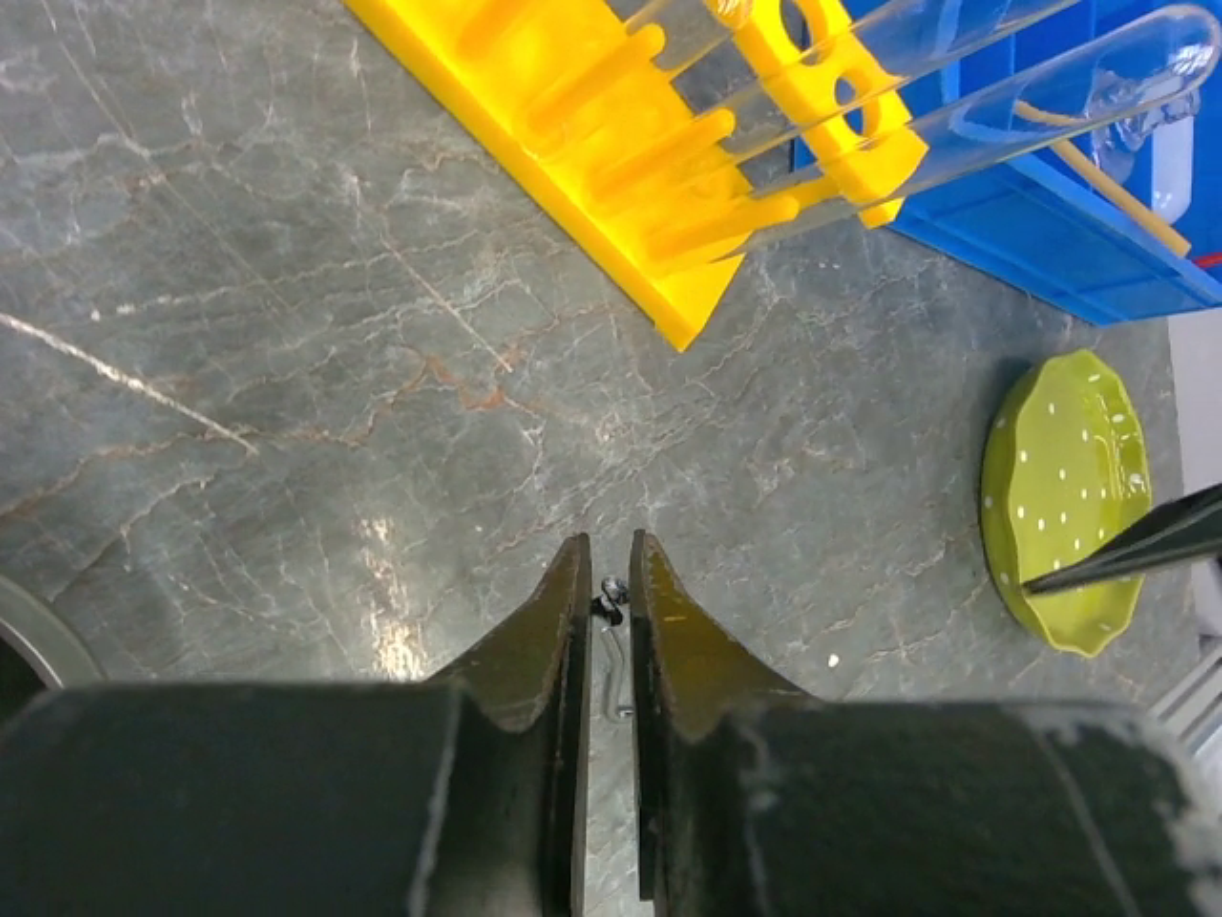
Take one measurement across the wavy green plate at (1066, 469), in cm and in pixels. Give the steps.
True size ≈ 18.6 cm
Opposite edges: (1067, 356), (1067, 650)
Size in the image = 650 − 356 = 294 px
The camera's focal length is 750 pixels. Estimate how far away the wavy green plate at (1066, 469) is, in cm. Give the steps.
Distance = focal length × true size / size in the image = 750 × 18.6 / 294 = 47.4 cm
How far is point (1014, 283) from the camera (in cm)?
46.5
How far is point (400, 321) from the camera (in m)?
0.246
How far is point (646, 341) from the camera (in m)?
0.304
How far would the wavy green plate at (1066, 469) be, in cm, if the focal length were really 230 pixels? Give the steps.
Distance = focal length × true size / size in the image = 230 × 18.6 / 294 = 14.6 cm
